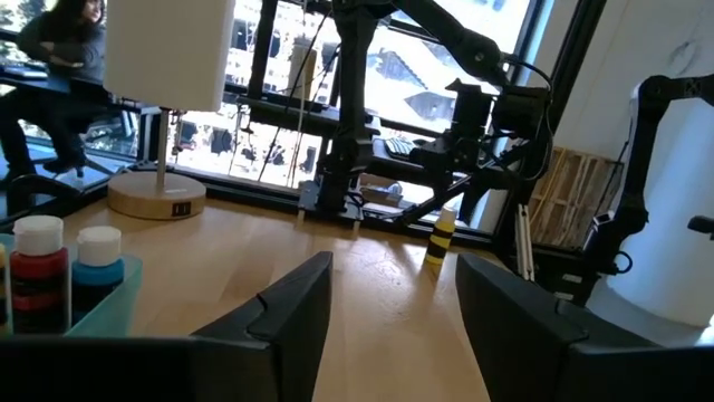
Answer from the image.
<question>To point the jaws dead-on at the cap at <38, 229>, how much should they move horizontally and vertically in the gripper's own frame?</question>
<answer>Left: 24.6 centimeters, then down: 5.1 centimeters.</answer>
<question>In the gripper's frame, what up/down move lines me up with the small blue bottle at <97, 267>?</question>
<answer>Down: 8.1 centimeters.</answer>
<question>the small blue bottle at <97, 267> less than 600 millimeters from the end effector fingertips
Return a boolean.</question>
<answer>True</answer>
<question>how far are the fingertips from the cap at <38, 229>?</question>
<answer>Approximately 28.9 centimeters.</answer>
